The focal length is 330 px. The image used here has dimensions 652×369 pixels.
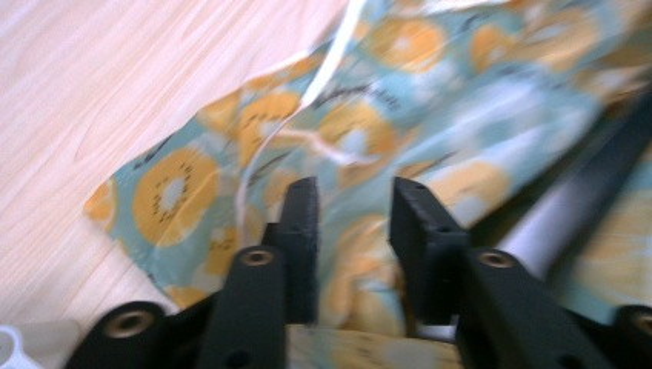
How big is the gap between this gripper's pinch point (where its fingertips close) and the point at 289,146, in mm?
75

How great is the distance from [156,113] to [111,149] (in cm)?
3.2

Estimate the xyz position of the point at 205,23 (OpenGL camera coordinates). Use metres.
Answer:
(-0.079, 0.105, -0.217)

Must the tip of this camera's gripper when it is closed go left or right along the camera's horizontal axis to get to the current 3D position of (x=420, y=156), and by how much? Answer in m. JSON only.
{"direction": "right", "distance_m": 0.036}

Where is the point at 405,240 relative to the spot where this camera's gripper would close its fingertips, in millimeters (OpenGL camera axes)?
(11, -7, 24)

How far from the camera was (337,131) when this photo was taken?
182mm

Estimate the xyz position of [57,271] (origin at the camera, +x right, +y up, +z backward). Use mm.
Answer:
(-134, -43, -166)

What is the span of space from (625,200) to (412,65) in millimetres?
124

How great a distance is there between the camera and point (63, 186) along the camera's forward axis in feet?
0.585

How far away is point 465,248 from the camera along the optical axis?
73 millimetres

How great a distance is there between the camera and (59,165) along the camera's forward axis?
0.182 m

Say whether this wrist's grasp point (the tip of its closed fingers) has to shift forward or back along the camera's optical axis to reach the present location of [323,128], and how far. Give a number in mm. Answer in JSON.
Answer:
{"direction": "forward", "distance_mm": 69}

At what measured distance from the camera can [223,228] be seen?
6.41 inches

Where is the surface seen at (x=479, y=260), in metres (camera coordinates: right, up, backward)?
(0.031, -0.016, -0.068)

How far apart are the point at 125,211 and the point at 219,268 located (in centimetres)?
5.5

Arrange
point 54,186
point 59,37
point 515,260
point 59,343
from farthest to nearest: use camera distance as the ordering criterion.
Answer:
point 59,37 > point 54,186 > point 59,343 > point 515,260

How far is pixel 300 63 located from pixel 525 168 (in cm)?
13.8

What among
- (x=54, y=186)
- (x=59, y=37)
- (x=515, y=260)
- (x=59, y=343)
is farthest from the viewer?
(x=59, y=37)

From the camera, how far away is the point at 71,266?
16.7 centimetres

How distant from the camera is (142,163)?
17.3 cm

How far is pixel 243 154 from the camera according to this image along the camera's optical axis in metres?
0.174

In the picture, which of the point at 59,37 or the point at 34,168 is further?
the point at 59,37

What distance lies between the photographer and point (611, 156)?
14.2cm

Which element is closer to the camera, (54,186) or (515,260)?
(515,260)

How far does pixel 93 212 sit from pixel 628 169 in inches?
9.48

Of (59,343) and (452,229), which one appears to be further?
(59,343)

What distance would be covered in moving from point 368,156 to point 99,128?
15.4 cm
